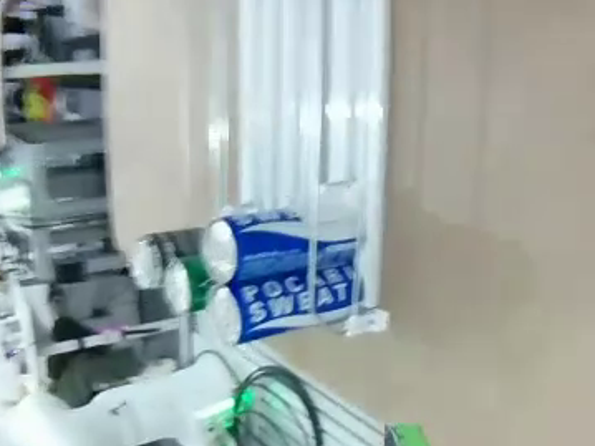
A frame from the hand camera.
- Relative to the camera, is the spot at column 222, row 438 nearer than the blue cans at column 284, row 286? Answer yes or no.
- no
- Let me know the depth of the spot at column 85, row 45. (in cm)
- around 346.5 cm
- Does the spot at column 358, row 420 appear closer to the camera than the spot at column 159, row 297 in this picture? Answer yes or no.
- yes
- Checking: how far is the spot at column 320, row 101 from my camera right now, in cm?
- around 55.2 cm
